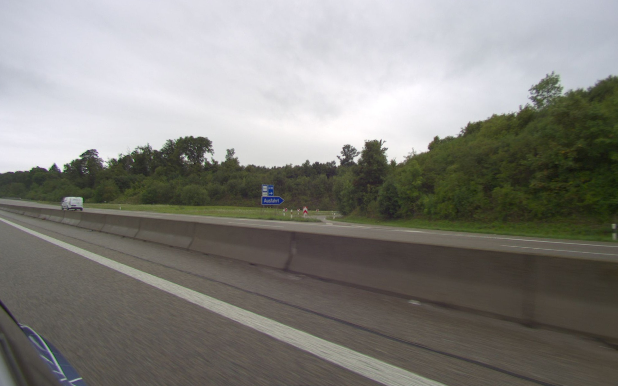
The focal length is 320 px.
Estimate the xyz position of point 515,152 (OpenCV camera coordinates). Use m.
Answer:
(18.99, -3.46, 28.82)

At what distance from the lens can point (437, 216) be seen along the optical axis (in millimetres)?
30262

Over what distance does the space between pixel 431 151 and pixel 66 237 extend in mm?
44121

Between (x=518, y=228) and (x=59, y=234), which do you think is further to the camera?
(x=518, y=228)

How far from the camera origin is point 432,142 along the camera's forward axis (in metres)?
47.9

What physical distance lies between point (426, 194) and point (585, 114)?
14.9 m

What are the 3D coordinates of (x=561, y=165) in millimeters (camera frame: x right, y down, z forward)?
(19795, -1970, 24703)

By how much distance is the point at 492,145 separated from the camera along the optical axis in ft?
103

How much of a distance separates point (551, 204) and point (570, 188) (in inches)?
72.2

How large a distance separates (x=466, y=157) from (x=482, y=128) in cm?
875

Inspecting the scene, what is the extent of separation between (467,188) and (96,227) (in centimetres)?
2794

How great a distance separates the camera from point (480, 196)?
27791 mm

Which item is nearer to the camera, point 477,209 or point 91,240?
point 91,240

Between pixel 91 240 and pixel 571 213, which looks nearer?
pixel 91 240

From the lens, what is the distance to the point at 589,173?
22440 mm

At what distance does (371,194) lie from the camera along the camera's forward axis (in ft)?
143

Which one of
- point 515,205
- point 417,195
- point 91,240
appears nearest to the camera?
point 91,240

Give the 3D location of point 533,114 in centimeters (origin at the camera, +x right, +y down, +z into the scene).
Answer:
(2513, -823, 3520)

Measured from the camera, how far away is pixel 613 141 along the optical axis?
20655mm

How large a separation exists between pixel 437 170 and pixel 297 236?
2630cm

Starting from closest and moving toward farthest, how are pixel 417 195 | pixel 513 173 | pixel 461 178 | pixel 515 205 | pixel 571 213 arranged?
pixel 571 213
pixel 515 205
pixel 513 173
pixel 461 178
pixel 417 195

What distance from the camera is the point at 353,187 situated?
53639 millimetres

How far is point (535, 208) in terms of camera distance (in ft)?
77.8
